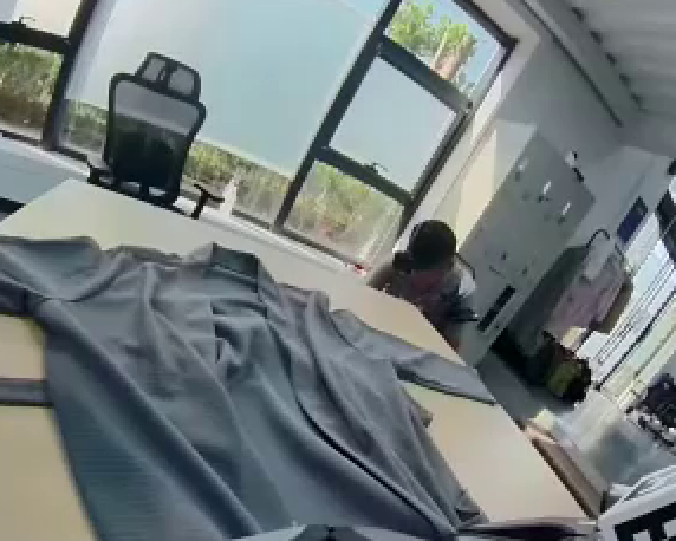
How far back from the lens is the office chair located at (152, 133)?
1.67m
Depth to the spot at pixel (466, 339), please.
2.58m
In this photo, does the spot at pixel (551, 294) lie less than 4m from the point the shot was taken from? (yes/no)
Yes
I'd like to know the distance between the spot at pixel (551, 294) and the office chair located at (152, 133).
3.21m
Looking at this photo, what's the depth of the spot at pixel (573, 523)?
0.20m
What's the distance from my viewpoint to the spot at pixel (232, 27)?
2.08m
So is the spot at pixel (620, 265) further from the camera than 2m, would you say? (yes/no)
Yes
